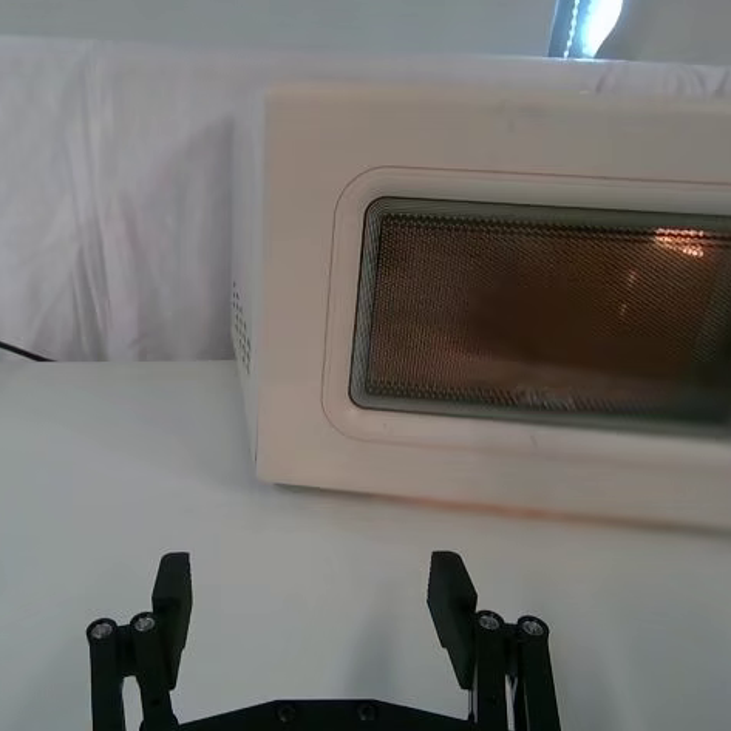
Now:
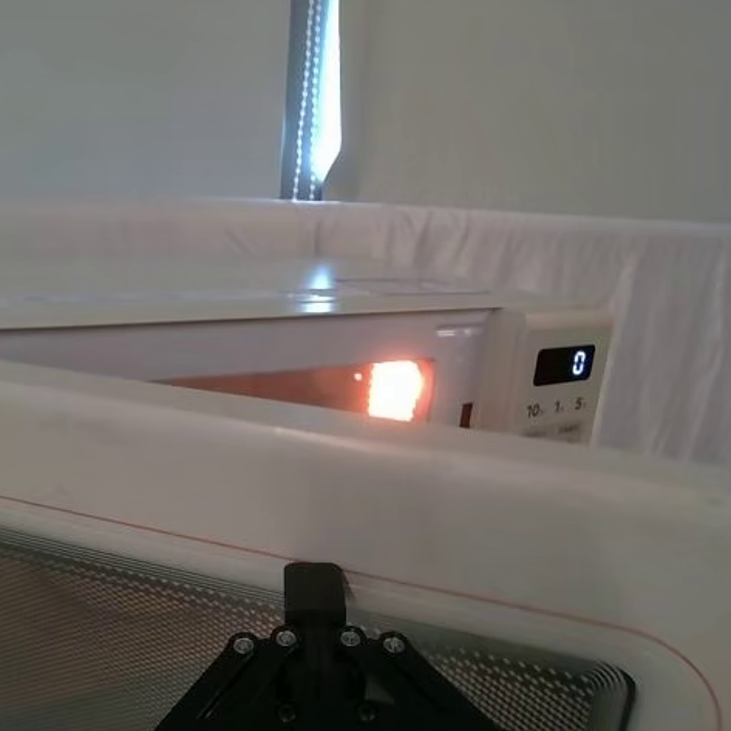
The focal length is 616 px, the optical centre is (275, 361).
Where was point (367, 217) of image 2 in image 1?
[654, 73]
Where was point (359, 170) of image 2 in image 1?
[637, 41]
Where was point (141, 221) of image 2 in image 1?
[429, 73]
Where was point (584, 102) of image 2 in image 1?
out of view
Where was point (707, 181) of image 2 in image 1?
out of view
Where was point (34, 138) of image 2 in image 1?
[319, 14]
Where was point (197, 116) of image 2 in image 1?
out of view
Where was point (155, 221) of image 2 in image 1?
[442, 73]
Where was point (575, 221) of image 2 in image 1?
out of view
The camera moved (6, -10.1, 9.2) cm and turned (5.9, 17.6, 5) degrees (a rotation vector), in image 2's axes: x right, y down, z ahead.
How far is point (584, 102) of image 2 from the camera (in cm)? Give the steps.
Match in image 1: out of view, so can't triangulate
Depth by eye ≈ 98.2 cm
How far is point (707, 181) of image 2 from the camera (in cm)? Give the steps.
Match in image 1: out of view, so can't triangulate
Depth by eye ≈ 107.6 cm
